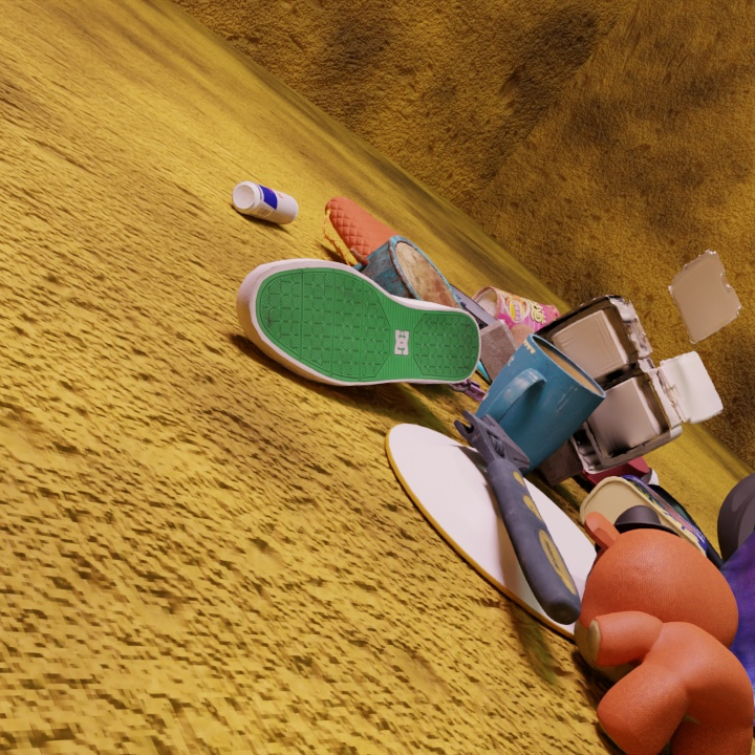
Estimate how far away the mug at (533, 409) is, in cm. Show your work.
Edges: (599, 385), (528, 467)
True size across the view ≈ 9.2 cm
Apparent size = √((599 - 528)² + (467 - 385)²) = 108 px
Focal length ≈ 960 px
Depth = focal length · true size / apparent size = 960 · 9.2 / 108 = 81.8 cm
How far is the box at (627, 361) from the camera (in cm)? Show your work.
Edges: (716, 253), (551, 481)
True size across the view ≈ 25.4 cm
Apparent size = √((716 - 551)² + (481 - 253)²) = 281 px
Depth = focal length · true size / apparent size = 960 · 25.4 / 281 = 86.8 cm
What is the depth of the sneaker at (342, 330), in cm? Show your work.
Edges: (239, 288), (470, 376)
True size across the view ≈ 18.5 cm
Apparent size = √((470 - 239)² + (376 - 288)²) = 247 px
Depth = focal length · true size / apparent size = 960 · 18.5 / 247 = 71.9 cm
